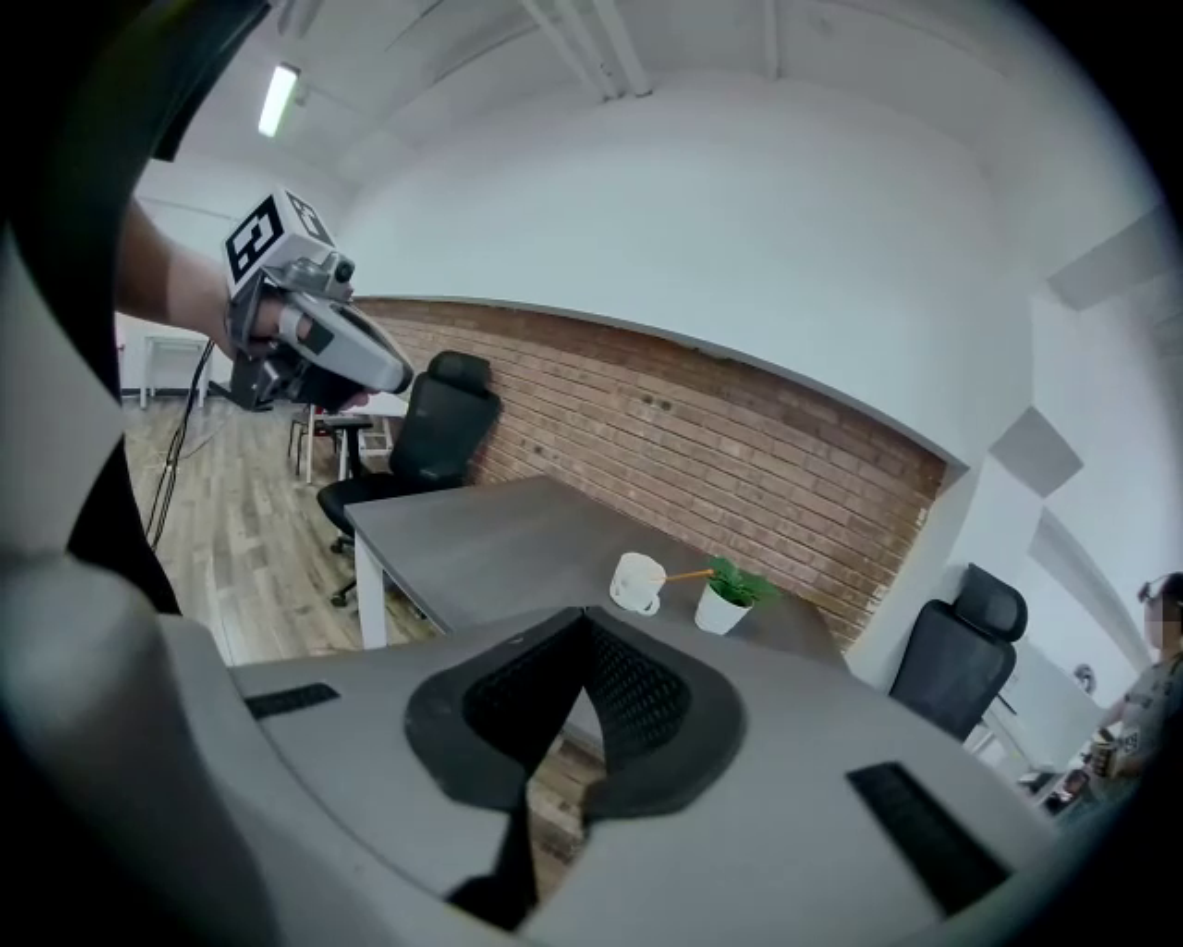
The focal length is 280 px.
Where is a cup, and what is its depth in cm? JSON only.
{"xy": [638, 578], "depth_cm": 52.0}
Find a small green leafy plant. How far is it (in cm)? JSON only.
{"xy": [736, 587], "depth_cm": 51.3}
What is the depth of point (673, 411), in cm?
98.7
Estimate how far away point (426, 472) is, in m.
0.86
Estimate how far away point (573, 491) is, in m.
1.13
